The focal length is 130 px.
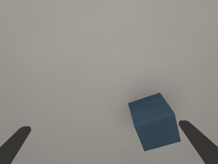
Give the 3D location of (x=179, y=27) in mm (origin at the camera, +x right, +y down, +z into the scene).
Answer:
(69, -53, 131)

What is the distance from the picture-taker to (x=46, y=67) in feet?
0.478

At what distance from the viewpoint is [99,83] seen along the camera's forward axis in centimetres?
15.6

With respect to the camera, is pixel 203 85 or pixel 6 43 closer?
pixel 6 43

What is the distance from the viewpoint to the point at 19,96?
16.0 centimetres

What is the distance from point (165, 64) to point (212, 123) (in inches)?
4.65

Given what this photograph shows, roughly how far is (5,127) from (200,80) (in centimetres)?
25.4

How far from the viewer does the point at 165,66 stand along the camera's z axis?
0.488ft

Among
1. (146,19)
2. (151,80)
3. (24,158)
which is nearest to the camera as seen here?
(146,19)

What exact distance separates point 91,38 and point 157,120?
10.3 cm

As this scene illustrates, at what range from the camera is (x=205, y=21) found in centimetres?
13.0

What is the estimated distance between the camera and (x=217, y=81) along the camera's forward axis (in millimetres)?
158

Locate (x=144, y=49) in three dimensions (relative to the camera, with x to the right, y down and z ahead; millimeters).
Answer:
(37, -34, 140)

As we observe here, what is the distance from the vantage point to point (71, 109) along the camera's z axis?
0.171 metres

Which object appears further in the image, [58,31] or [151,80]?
[151,80]

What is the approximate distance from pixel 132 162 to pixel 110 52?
18.1 cm

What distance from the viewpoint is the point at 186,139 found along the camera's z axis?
19.9 cm
